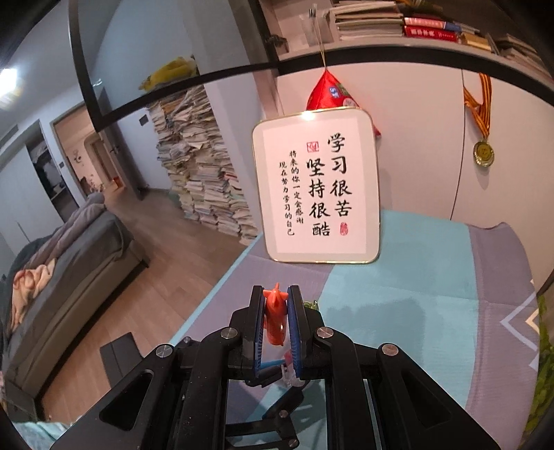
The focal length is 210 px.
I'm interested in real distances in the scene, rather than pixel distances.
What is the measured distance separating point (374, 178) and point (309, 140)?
111 millimetres

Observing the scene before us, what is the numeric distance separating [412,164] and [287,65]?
450 mm

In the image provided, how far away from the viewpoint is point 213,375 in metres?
0.055

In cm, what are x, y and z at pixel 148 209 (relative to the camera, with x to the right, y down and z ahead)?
(-155.5, -33.1, 226.3)

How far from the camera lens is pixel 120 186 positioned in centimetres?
399.3

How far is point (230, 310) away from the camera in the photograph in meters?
0.321

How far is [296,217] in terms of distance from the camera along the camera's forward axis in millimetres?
338

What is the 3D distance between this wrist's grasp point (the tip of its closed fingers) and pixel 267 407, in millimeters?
179

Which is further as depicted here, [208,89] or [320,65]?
[208,89]

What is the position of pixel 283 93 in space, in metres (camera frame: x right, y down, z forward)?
(0.025, -0.422, 0.527)

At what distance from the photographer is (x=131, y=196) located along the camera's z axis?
3024 mm

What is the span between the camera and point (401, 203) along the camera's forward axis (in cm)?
54.9

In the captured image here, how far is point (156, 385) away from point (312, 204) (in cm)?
30.6

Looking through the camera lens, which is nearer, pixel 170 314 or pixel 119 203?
pixel 170 314

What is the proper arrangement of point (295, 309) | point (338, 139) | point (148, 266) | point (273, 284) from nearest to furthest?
point (295, 309) < point (338, 139) < point (273, 284) < point (148, 266)

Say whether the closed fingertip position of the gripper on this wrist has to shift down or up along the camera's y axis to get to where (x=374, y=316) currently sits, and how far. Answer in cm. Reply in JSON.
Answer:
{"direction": "down", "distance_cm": 7.1}

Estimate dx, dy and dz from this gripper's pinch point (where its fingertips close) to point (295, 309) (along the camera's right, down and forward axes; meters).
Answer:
(0.009, -0.002, -0.033)

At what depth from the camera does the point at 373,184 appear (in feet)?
0.920

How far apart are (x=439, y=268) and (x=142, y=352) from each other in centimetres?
123.3

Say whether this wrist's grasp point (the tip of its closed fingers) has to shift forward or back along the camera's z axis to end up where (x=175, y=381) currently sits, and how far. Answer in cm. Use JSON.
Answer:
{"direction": "back", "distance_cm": 7.1}

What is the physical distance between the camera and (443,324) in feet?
0.661

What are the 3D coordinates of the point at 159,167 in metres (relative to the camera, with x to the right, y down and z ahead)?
(-1.356, -0.806, 2.151)

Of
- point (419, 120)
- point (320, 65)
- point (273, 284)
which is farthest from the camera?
point (320, 65)

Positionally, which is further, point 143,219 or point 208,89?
point 143,219

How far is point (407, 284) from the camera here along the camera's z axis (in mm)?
268

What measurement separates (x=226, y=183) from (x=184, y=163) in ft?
1.308
